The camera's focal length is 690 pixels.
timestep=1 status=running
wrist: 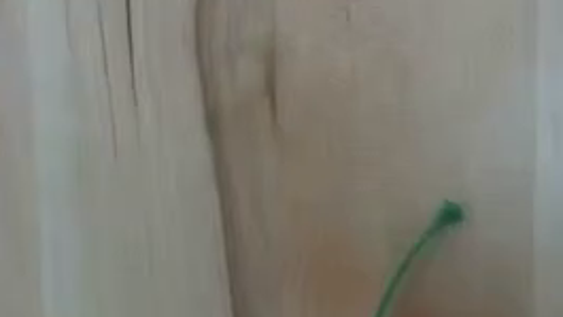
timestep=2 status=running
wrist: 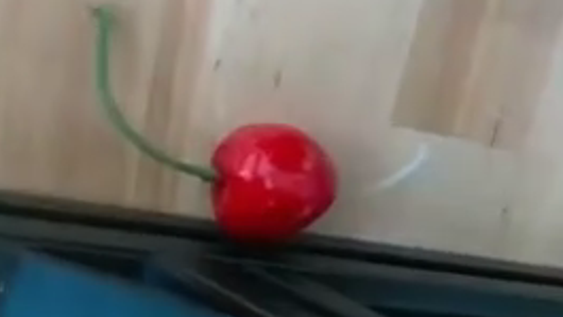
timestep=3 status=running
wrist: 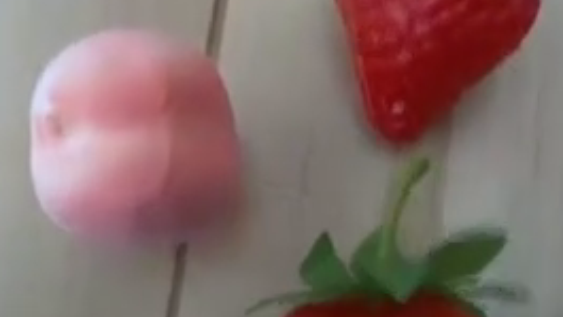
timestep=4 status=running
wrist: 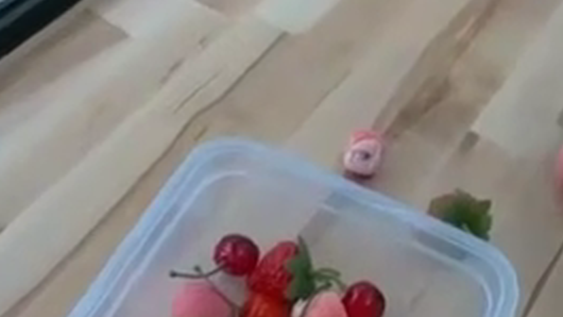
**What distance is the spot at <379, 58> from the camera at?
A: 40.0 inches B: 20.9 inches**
B: 20.9 inches

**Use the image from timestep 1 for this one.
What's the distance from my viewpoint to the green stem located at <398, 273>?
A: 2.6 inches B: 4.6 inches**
B: 4.6 inches

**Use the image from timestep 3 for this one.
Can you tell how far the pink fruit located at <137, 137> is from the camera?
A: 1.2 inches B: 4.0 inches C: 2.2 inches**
B: 4.0 inches

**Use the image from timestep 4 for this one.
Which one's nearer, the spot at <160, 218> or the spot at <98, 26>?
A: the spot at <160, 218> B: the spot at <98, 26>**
A: the spot at <160, 218>

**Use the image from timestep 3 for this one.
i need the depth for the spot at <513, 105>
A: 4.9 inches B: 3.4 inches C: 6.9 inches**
A: 4.9 inches

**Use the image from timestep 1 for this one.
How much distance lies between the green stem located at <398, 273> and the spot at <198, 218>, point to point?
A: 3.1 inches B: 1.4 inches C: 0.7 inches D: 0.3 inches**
B: 1.4 inches

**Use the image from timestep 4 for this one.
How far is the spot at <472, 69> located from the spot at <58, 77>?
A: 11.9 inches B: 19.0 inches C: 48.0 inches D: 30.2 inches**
A: 11.9 inches

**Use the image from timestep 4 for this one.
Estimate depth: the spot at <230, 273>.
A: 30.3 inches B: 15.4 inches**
B: 15.4 inches

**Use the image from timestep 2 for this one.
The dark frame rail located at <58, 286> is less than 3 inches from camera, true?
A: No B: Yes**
A: No

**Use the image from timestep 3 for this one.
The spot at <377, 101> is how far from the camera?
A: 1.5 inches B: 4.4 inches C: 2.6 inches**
B: 4.4 inches

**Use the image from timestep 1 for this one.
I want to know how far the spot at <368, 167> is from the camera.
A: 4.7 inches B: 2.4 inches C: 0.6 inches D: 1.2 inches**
A: 4.7 inches

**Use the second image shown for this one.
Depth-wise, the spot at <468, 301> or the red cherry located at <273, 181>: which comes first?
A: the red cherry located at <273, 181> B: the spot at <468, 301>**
A: the red cherry located at <273, 181>

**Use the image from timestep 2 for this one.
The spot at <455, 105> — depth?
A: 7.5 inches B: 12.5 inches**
A: 7.5 inches

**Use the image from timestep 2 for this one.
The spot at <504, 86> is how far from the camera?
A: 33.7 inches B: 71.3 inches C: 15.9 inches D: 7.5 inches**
D: 7.5 inches

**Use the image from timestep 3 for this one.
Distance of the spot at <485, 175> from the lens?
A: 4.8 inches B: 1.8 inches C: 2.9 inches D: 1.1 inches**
A: 4.8 inches

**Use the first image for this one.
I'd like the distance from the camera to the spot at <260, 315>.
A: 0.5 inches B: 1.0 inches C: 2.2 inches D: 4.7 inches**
D: 4.7 inches

